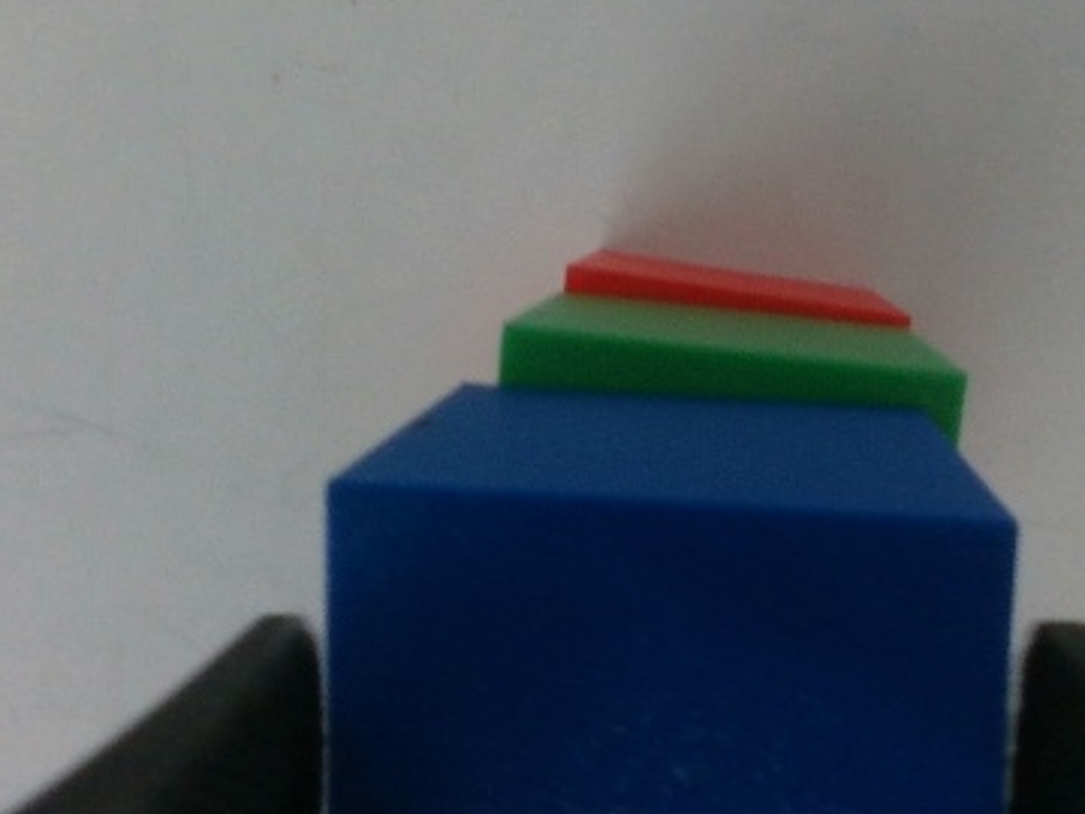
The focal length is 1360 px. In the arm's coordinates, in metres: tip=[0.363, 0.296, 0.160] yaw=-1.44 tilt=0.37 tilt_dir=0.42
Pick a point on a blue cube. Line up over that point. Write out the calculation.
Blue cube: pixel (667, 637)
Where the gripper would land: (654, 730)
Gap right in the picture ≈ 0.002 m
Gap up in the picture ≈ 0.011 m
Picture right, in the arm's axes = (cos(yaw), sin(yaw)) = (cos(-1.44), sin(-1.44)) = (0.130, -0.991)
Picture up, in the arm's axes = (-sin(yaw), cos(yaw)) = (0.991, 0.130)
Move = gap right × picture right + gap up × picture up = 0.002 × (0.130, -0.991) + 0.011 × (0.991, 0.130) = (0.011, -0.001) m
New position = tip + move = (0.363, 0.296) + (0.011, -0.001) = (0.374, 0.295) m
Length of the move = √(0.011² + (-0.001)²) = 0.011 m
Already lined up (within 0.02 m)? 0.011 < 0.02, so yes
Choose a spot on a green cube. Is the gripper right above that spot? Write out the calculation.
Green cube: pixel (586, 342)
Where the gripper would land: (654, 730)
Gap right in the picture ≈ -0.011 m
Gap up in the picture ≈ 0.035 m
Picture right, in the arm's axes = (cos(yaw), sin(yaw)) = (cos(-1.44), sin(-1.44)) = (0.130, -0.991)
Picture up, in the arm's axes = (-sin(yaw), cos(yaw)) = (0.991, 0.130)
Move = gap right × picture right + gap up × picture up = -0.011 × (0.130, -0.991) + 0.035 × (0.991, 0.130) = (0.033, 0.015) m
New position = tip + move = (0.363, 0.296) + (0.033, 0.015) = (0.396, 0.311) m
Length of the move = √(0.033² + 0.015²) = 0.036 m
Lined up (within 0.02 m)? 0.036 ≥ 0.02, so no
